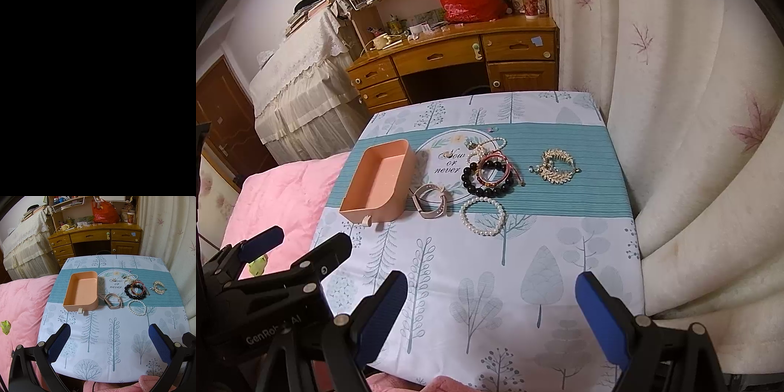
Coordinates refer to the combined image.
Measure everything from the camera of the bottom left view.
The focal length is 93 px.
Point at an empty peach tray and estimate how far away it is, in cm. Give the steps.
Pixel: (82, 292)
Edges: (65, 293), (97, 292)
Size in pixels = sqrt((97 - 65)**2 + (293 - 292)**2) = 32 px
True size ~ 13.6 cm
Depth = focal length * true size / size in pixels = 93 * 13.6 / 32 = 39.5 cm
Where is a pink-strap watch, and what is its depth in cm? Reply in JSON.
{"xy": [113, 300], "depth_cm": 37.6}
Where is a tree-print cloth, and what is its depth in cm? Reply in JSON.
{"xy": [116, 339], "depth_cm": 29.3}
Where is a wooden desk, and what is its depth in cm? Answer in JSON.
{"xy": [96, 236], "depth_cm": 89.0}
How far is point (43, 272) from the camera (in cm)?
122.4
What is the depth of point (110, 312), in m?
0.349
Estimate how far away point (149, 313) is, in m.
0.336
